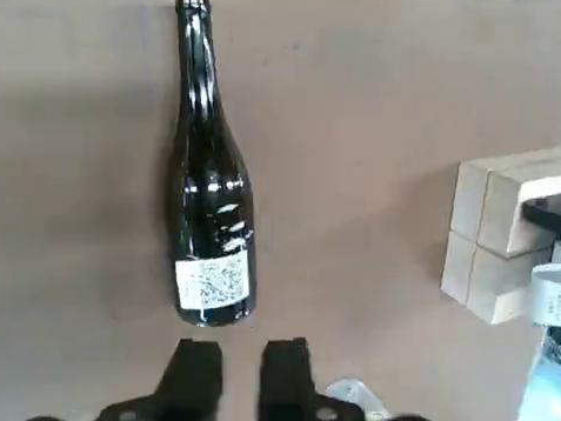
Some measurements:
Q1. What distance separates the wooden block at x=535, y=244 from the camera? Answer in millimeters.
A1. approximately 570 mm

Q2. What distance separates the spot at x=434, y=303 from the camera? Answer in millimeters.
A2. approximately 688 mm

Q3. What distance separates the dark bottle at x=209, y=214 from the camera? Answer in millimeters.
A3. approximately 399 mm

Q4. What distance separates the spot at x=161, y=256 from the camera? Answer in millimeters.
A4. approximately 479 mm

Q5. What distance separates the spot at x=255, y=201 from the camera? Answer in millimeters.
A5. approximately 503 mm

Q6. What distance separates the small white label at x=212, y=283 from the camera? Answer in millimeters.
A6. approximately 415 mm

Q7. The spot at x=553, y=26 — depth? Answer in millimeters.
A7. approximately 593 mm

Q8. I'd like to know the distance between the small white label at x=212, y=283 and the dark bottle at x=209, y=214. Answer in millimeters.
A8. approximately 66 mm

